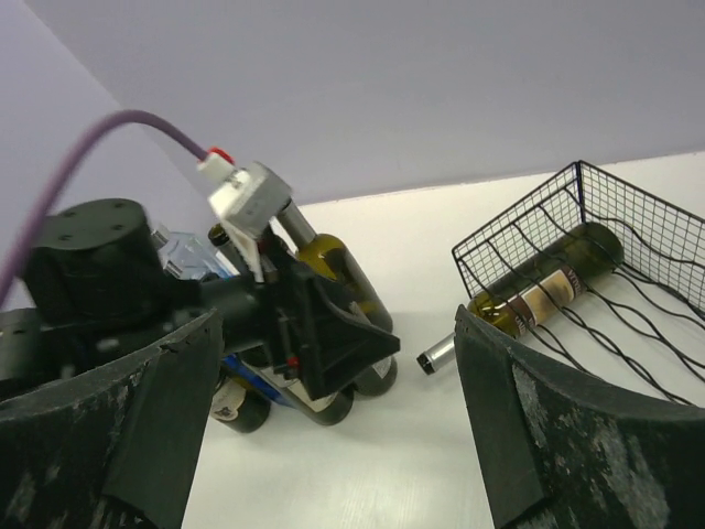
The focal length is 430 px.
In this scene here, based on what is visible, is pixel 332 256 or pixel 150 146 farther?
pixel 150 146

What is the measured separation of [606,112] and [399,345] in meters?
0.544

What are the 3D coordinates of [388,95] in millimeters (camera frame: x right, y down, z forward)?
(55, -287, 722)

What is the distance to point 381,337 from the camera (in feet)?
1.077

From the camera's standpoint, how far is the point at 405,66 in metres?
0.673

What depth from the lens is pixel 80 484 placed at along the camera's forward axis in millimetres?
74

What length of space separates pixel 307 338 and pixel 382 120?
0.573 m

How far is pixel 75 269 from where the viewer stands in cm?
23.1

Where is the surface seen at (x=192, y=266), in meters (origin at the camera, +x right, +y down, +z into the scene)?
(-0.188, -0.001, 0.497)

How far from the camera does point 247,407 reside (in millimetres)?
620

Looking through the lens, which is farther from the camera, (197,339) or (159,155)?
(159,155)

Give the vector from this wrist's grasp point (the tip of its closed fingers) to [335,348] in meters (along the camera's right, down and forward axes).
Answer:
(-0.008, 0.038, 0.157)

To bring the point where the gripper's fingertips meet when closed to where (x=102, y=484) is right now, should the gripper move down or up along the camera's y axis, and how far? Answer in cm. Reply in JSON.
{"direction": "down", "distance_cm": 2.1}

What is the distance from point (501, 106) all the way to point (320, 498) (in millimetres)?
631

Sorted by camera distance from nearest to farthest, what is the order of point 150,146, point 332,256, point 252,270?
point 252,270 < point 332,256 < point 150,146

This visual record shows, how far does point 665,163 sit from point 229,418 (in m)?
0.752

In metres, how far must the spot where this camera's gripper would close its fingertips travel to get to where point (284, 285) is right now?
0.143

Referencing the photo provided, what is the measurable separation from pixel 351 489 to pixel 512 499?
0.499 meters

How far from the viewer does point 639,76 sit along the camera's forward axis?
1.947ft

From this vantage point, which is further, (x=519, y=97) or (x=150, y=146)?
(x=150, y=146)

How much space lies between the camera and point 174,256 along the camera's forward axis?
52.5cm

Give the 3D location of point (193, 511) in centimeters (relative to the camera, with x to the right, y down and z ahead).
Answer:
(-22.7, 34.3, 59.9)

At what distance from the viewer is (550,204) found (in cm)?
69.3

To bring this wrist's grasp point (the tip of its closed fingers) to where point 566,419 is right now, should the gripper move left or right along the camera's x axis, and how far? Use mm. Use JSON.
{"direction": "right", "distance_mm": 40}

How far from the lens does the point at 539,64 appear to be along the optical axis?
0.615 m

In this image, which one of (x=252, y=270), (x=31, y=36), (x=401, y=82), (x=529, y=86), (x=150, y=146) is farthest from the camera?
(x=150, y=146)

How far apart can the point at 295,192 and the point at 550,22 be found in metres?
0.588
